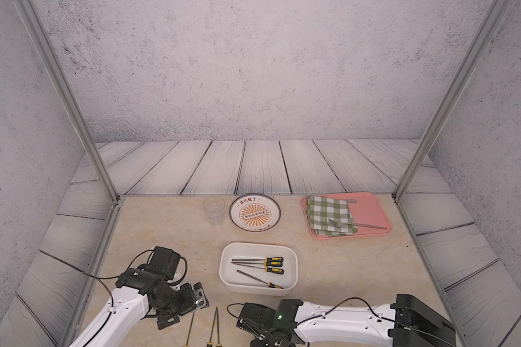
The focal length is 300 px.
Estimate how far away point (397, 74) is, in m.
0.905
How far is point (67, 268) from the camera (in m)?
0.946
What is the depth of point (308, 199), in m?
1.194
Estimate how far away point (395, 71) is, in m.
0.899
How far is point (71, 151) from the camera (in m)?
0.981
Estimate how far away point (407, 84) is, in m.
0.930
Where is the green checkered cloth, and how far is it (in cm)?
(319, 210), 116.8 cm
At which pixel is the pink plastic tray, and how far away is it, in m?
(369, 216), 1.161 m
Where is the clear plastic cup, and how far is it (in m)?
(213, 207), 1.149 m
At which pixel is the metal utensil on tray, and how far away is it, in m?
(335, 223), 1.125 m
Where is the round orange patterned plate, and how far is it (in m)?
(254, 211), 1.179 m
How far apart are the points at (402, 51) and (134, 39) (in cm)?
76.0
